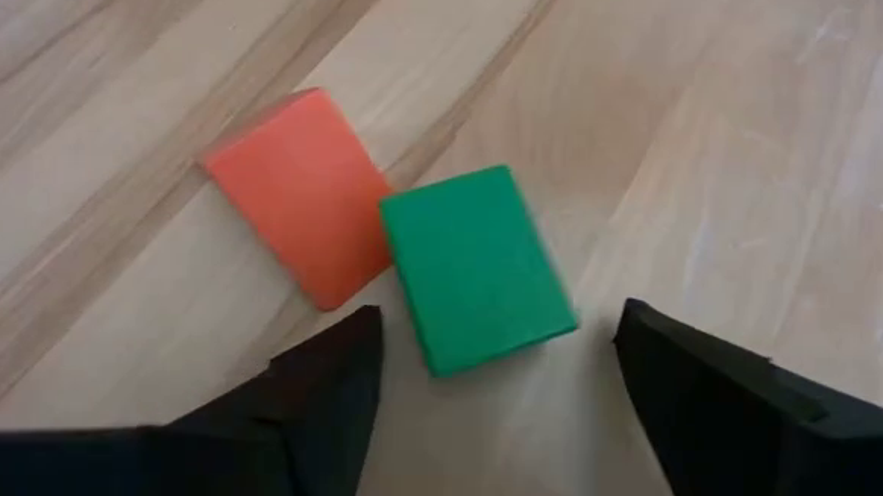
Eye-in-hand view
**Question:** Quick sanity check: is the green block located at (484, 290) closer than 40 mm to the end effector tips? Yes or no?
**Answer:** Yes.

